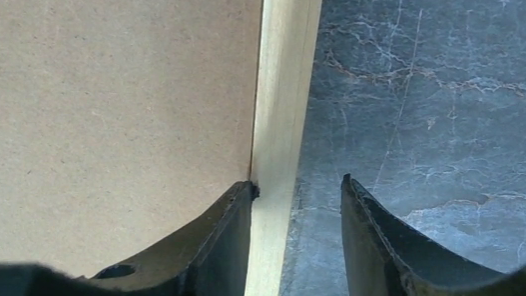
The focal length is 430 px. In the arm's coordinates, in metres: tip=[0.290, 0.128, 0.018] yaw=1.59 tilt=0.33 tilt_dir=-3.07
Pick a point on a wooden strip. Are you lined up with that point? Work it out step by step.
Wooden strip: pixel (288, 20)
Spot straight below the gripper: (296, 176)
Offset right in the picture ≈ -0.002 m
Offset up in the picture ≈ 0.057 m
Picture right, in the arm's axes = (cos(yaw), sin(yaw)) = (cos(1.59), sin(1.59)) = (-0.019, 1.000)
Picture up, in the arm's axes = (-sin(yaw), cos(yaw)) = (-1.000, -0.019)
Move = offset right × picture right + offset up × picture up = -0.002 × (-0.019, 1.000) + 0.057 × (-1.000, -0.019) = (-0.057, -0.003) m
New position = tip + move = (0.290, 0.128) + (-0.057, -0.003) = (0.233, 0.125) m
Distance to move = √((-0.057)² + (-0.003)²) = 0.057 m
Lined up (within 0.02 m)? 0.057 ≥ 0.02, so no
